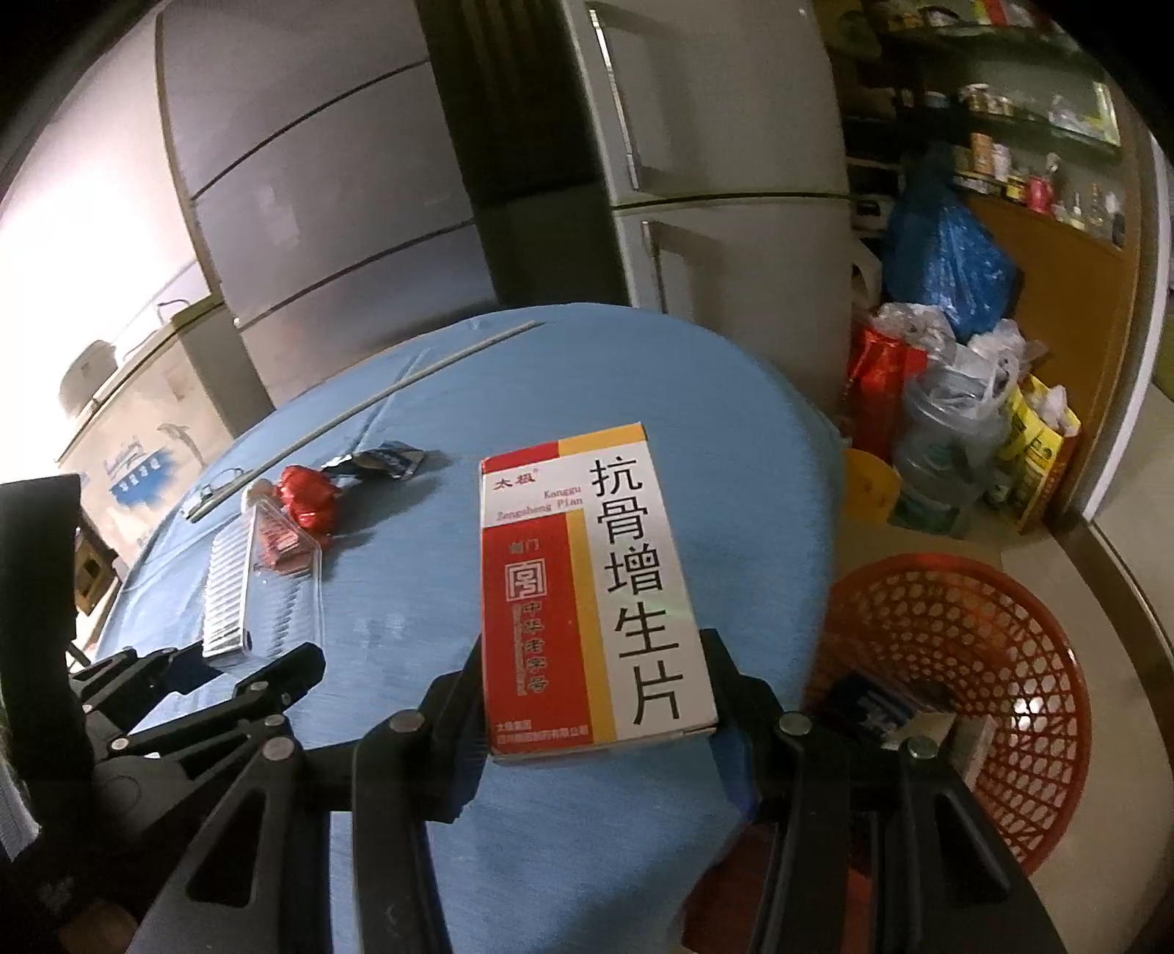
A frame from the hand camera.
> Using the orange basket @ (952, 621) as the baseline, is the red plastic bag @ (882, 362) farther from the camera or closer to it?
farther
> If the gripper fingers can only open to 3 cm, is the small carton @ (593, 657) too wide to fit between them? (yes/no)
yes
> To place the small carton @ (593, 657) at the orange basket @ (952, 621), which direction across the image would it travel, left or right?
right
> To get to the small carton @ (593, 657), must the red plastic bag @ (882, 362) move right or left in the picture?
left
